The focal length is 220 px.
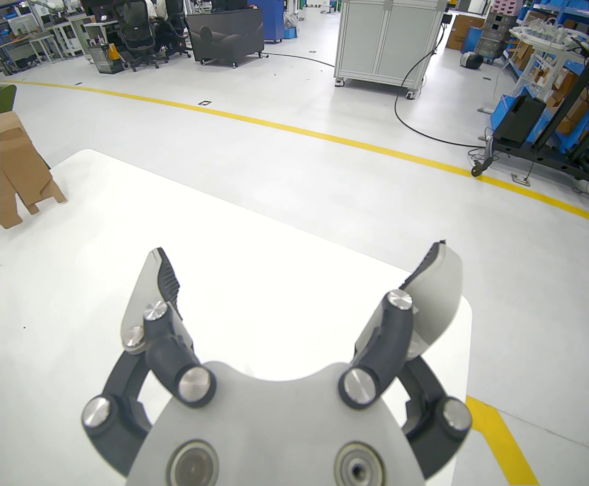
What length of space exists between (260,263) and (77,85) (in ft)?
13.216

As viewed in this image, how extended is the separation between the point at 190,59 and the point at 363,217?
3844 millimetres

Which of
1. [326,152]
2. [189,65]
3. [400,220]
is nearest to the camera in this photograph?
[400,220]

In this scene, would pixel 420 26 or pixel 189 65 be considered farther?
pixel 189 65

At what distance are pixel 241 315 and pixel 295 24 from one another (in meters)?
5.523

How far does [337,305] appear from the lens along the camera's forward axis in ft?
1.045

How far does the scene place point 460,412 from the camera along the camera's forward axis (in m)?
0.057

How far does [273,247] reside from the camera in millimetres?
385

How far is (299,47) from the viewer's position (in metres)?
3.660

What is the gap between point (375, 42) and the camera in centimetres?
200.4

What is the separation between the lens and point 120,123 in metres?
1.926

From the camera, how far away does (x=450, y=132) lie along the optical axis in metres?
1.871

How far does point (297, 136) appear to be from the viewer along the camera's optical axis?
5.832 feet

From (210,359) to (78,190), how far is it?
516mm

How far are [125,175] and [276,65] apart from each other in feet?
10.876

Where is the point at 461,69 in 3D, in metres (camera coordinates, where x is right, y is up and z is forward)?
(2.776, 2.599, 3.182)

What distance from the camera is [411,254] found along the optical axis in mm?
1082

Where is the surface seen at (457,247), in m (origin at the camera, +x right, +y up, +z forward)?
(0.891, -0.078, 1.103)

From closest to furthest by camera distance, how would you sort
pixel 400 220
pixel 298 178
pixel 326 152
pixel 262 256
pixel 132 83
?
1. pixel 262 256
2. pixel 400 220
3. pixel 298 178
4. pixel 326 152
5. pixel 132 83

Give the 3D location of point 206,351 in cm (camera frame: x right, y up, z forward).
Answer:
(-10.8, -15.9, 28.7)

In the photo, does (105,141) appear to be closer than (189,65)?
Yes

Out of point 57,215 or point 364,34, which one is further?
point 364,34

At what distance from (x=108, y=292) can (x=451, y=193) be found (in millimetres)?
1734
